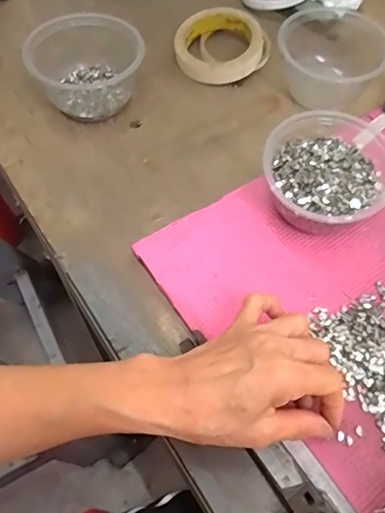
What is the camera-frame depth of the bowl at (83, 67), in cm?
51.4
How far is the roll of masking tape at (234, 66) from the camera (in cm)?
56.7
